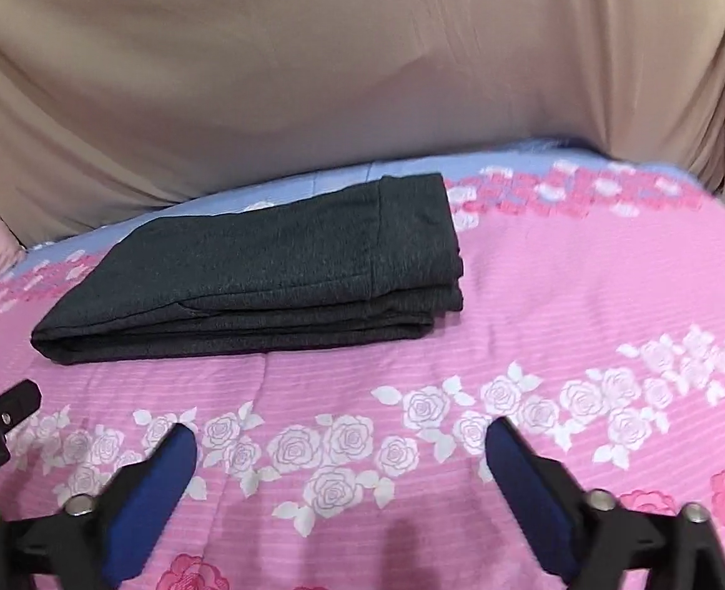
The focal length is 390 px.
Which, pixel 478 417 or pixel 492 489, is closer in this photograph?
pixel 492 489

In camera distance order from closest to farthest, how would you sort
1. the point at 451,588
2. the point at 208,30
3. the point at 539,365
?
the point at 451,588 < the point at 539,365 < the point at 208,30

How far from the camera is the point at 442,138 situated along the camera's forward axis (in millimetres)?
455

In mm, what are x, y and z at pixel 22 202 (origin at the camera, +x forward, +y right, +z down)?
(462, -590, -175)

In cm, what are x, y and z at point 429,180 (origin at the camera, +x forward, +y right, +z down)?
(28.2, 5.2, -8.8)

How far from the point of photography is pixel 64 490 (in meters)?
0.14

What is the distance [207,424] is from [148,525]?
116 millimetres

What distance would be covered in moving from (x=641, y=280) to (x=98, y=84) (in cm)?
58.7

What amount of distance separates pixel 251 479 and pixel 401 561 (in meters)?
0.08

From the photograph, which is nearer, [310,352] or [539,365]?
[539,365]

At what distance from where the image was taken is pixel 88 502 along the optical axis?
0.196 feet

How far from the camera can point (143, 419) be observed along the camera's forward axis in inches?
7.37

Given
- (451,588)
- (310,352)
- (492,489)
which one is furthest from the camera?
(310,352)

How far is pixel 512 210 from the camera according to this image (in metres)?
0.34

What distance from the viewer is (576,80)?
1.235ft

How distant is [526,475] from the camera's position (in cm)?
8.6

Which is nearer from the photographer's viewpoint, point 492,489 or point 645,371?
point 492,489

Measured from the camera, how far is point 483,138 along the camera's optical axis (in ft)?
1.52

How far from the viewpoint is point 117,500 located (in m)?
0.06

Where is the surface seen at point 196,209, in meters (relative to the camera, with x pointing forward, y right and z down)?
(0.473, -0.220, -0.118)

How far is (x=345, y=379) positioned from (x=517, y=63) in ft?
1.35

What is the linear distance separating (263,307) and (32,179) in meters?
0.56

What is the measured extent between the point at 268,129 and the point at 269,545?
416mm
